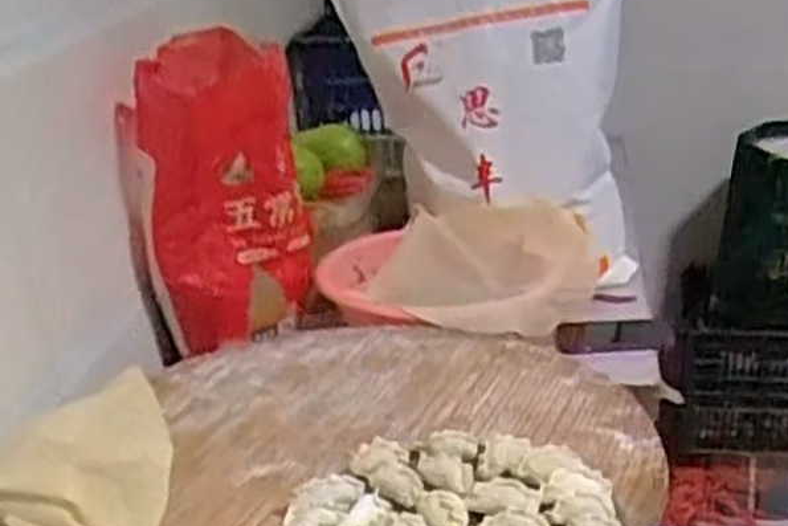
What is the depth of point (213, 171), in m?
1.186
